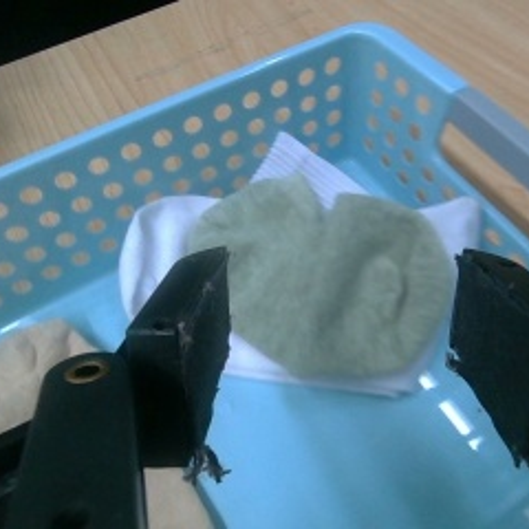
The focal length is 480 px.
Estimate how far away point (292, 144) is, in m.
0.244
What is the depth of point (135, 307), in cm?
21.4
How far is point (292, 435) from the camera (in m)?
0.207
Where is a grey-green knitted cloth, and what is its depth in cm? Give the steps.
Location: (342, 289)
Opposite edges: (189, 246), (442, 316)
Size in the image = √((442 − 189)² + (316 − 246)²) = 263 px
True size ≈ 11.9 cm
Depth = focal length × true size / size in the image = 480 × 11.9 / 263 = 21.7 cm
